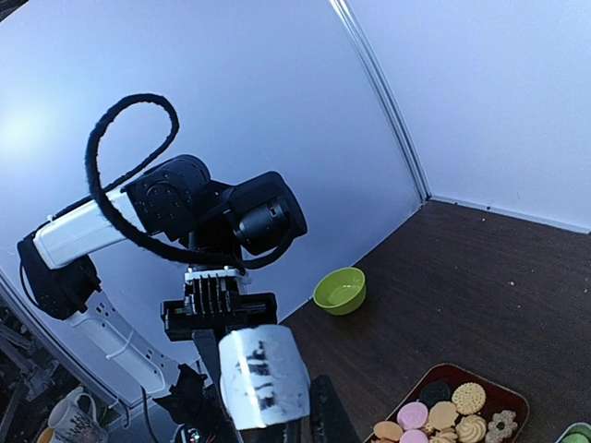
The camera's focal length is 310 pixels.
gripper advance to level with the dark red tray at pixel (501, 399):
12.2 centimeters.
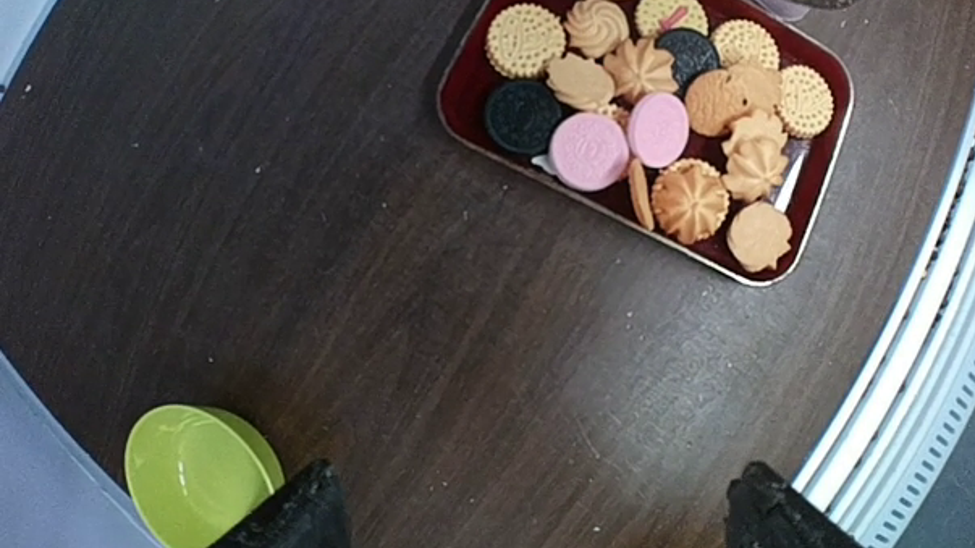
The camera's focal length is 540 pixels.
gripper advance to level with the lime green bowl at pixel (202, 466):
13.1 centimeters.
